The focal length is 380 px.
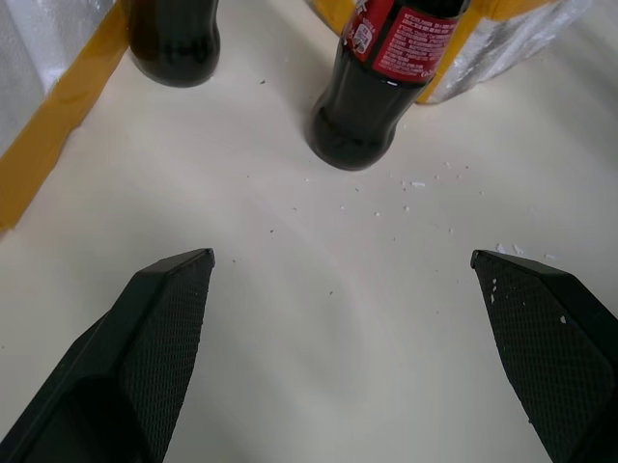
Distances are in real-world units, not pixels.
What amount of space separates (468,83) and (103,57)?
0.913ft

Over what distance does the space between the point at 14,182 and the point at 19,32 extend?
0.069 m

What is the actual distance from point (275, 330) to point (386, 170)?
0.139 meters

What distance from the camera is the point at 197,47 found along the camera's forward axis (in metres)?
0.238

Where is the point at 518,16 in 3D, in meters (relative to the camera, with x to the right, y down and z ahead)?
(0.148, -0.153, 0.265)

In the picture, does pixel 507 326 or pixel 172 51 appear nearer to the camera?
pixel 507 326

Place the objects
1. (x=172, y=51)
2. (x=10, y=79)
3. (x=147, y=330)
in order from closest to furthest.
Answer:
(x=147, y=330), (x=10, y=79), (x=172, y=51)

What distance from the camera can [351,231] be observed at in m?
0.236

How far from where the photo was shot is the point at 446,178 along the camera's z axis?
27.9cm

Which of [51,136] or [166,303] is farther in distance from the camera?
[51,136]

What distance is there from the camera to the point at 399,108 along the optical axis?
8.23 inches

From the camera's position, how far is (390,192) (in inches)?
10.18

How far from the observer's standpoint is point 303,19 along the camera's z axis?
318mm

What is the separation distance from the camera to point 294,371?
0.186 m

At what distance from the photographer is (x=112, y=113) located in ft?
0.763

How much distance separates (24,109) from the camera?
0.180 m

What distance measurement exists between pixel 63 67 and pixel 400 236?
0.698 feet

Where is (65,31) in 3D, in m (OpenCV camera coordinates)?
(-0.125, -0.104, 0.193)

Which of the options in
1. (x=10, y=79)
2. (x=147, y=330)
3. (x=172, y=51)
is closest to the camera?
(x=147, y=330)

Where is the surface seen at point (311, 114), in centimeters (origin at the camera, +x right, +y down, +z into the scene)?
(0.2, -8.0, 25.7)

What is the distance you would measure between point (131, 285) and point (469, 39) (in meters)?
0.265

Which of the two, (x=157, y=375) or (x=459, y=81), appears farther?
(x=459, y=81)

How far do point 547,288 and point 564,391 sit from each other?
0.060 feet
